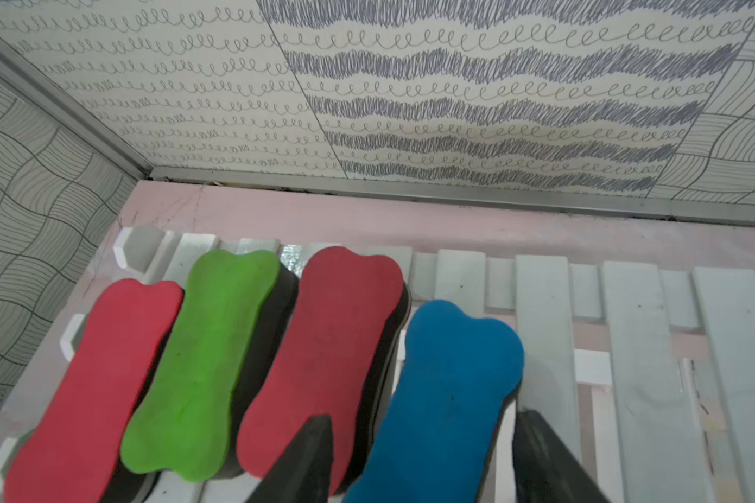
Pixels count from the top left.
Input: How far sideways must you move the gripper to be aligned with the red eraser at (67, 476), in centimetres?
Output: Left: 10.9 centimetres.
